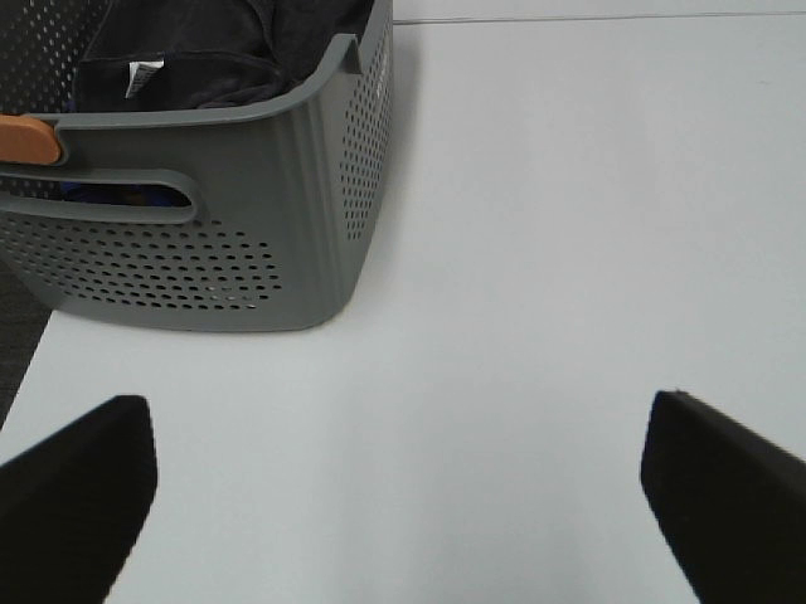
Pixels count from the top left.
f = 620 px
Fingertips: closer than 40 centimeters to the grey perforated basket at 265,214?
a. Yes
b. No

a.

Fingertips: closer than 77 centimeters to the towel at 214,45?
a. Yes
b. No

a.

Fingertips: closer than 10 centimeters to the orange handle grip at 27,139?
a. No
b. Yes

a.

